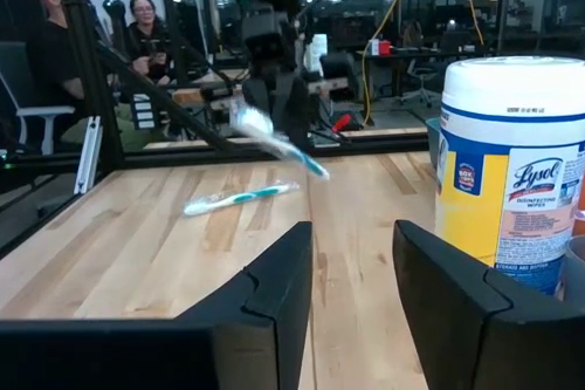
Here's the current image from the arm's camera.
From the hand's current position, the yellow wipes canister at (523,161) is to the right.
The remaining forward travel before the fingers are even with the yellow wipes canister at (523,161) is 88 millimeters.
